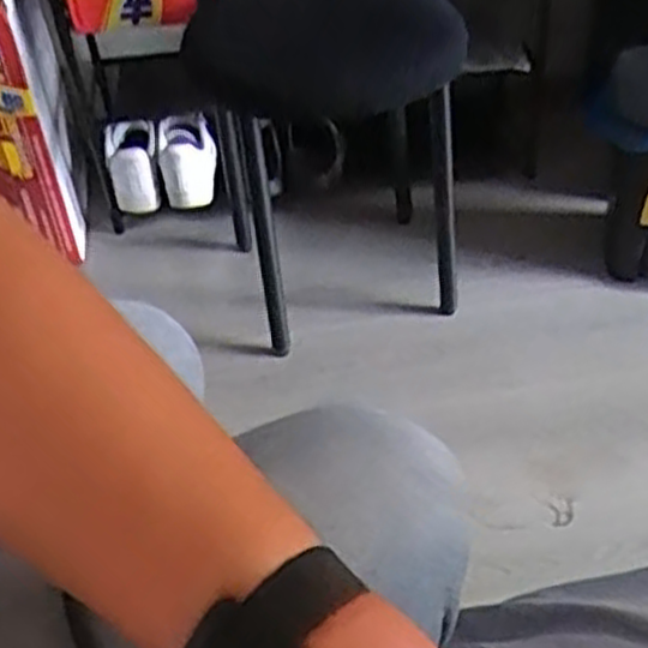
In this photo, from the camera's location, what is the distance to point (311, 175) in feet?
5.996

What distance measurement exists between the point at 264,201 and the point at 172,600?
106.6 cm

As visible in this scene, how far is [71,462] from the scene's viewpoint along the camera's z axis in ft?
1.006

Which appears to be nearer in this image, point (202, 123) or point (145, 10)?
point (145, 10)

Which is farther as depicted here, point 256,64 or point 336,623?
point 256,64

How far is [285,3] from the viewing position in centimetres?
136.3

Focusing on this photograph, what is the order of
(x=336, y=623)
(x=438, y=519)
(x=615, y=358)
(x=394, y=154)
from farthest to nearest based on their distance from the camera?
(x=394, y=154) → (x=615, y=358) → (x=438, y=519) → (x=336, y=623)

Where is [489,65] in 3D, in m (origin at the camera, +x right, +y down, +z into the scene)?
(0.284, -0.443, 1.599)

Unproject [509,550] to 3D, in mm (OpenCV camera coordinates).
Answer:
(230, 281, 1131)

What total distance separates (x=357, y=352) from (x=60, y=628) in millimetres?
1070

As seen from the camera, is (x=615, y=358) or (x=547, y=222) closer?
(x=615, y=358)

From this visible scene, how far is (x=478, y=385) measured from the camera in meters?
1.328

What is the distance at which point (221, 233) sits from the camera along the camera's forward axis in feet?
5.579

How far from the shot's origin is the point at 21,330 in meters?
0.323

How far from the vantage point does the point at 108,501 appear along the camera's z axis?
30.3 cm

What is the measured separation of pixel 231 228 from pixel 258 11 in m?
0.429

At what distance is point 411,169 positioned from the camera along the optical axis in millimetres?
1540

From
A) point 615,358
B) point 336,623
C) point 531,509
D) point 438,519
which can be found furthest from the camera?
point 615,358

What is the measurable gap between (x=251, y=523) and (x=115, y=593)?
0.163 ft

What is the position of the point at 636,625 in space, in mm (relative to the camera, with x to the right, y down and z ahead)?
(159, 153, 458)

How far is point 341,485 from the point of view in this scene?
1.442 feet

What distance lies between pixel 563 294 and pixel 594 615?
989 millimetres

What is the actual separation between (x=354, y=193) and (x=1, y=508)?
4.836 feet
